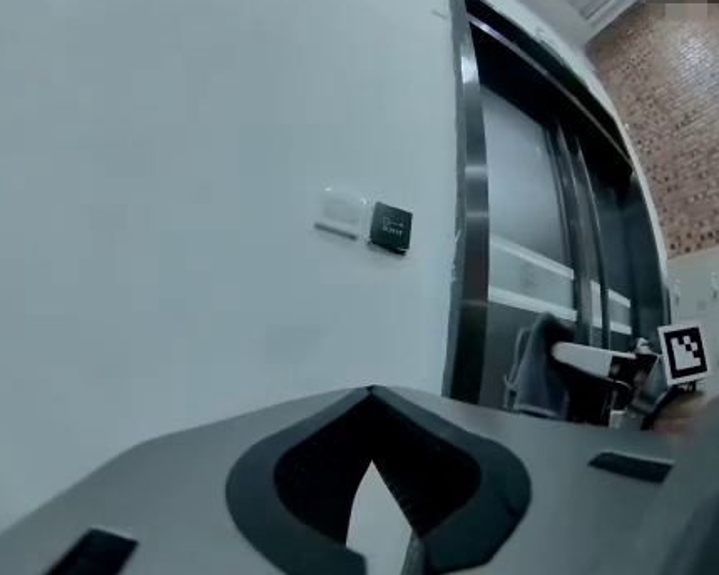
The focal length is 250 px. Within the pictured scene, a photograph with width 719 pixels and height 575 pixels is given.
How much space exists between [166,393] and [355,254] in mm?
383

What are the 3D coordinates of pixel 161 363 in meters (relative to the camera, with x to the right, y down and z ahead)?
(-0.301, 0.124, 0.332)

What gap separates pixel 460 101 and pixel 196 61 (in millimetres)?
722

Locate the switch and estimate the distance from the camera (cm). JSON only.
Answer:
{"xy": [338, 209], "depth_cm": 44.6}

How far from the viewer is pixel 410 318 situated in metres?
0.459

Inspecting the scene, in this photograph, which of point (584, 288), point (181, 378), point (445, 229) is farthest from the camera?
point (584, 288)

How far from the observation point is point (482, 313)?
1.555 feet

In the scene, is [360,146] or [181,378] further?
[360,146]

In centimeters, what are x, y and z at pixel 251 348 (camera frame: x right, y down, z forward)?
(-16.5, 9.6, 37.5)

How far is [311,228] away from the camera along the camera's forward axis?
428 mm

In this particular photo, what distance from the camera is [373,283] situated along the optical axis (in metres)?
0.449

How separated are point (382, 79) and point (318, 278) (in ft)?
1.823

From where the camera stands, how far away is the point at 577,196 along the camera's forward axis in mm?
967

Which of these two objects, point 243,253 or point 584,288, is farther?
point 584,288

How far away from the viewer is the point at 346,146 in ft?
1.540

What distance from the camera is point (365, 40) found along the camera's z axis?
53.7 cm

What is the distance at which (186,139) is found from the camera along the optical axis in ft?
1.231

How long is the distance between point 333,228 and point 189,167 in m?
0.286

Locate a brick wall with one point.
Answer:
[691,147]
